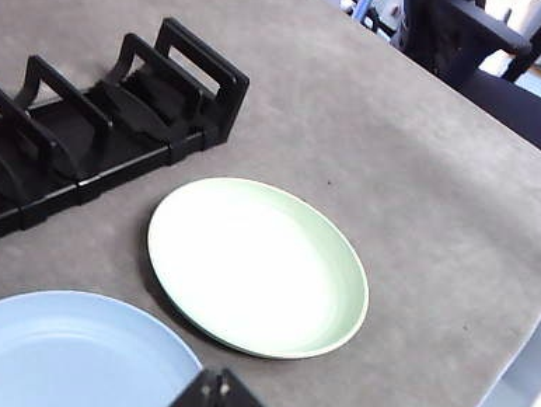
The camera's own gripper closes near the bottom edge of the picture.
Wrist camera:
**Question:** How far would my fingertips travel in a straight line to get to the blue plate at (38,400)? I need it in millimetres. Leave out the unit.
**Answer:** 316

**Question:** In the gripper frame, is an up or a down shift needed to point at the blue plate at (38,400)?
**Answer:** down

